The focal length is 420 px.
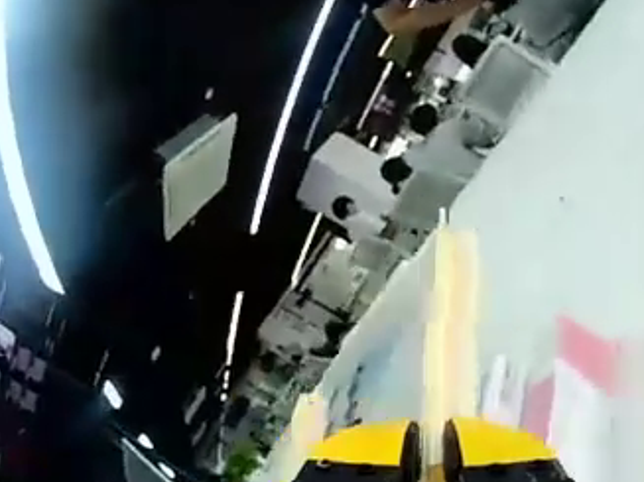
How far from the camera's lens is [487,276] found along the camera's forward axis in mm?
528

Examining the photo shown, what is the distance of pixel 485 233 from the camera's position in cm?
65.2

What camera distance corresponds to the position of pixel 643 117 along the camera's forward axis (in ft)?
0.965

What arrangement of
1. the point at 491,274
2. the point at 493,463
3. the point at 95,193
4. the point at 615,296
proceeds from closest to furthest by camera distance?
1. the point at 493,463
2. the point at 615,296
3. the point at 491,274
4. the point at 95,193

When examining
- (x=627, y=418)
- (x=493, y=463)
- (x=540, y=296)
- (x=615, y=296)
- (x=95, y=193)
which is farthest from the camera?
(x=95, y=193)

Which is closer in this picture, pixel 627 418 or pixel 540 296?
pixel 627 418

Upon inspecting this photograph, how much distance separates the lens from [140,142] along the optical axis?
297.6cm

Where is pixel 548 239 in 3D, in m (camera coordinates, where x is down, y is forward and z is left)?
(-0.001, 0.391, -0.236)

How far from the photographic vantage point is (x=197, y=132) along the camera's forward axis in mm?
3375

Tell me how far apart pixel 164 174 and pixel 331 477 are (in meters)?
3.409

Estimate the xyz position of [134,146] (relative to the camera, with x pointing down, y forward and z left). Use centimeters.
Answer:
(-69.7, 294.5, 148.4)

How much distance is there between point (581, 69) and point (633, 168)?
42.2 centimetres

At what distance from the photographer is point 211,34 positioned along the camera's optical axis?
2.900m

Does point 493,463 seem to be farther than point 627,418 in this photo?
No

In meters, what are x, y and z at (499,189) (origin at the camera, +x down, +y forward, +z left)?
(-0.097, 0.721, -0.328)

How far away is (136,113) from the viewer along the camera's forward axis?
9.036 ft

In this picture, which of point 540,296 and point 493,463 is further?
point 540,296

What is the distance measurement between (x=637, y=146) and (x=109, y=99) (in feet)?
9.517

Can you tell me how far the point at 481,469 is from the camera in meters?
0.075

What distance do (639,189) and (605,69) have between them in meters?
0.330

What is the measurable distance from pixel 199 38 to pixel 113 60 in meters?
0.798

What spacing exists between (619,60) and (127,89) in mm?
2862

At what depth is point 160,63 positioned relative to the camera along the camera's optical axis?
8.711 feet
